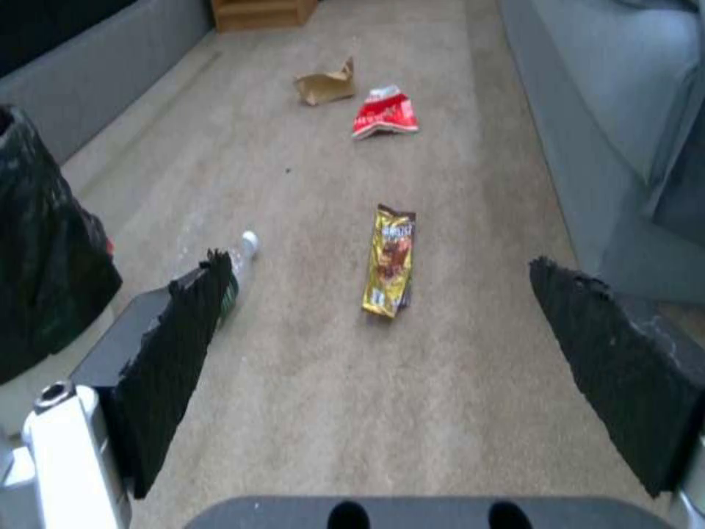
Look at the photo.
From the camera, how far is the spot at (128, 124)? 108.9 centimetres
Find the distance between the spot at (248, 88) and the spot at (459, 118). 68.6 centimetres
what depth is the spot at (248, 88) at 117.0 centimetres
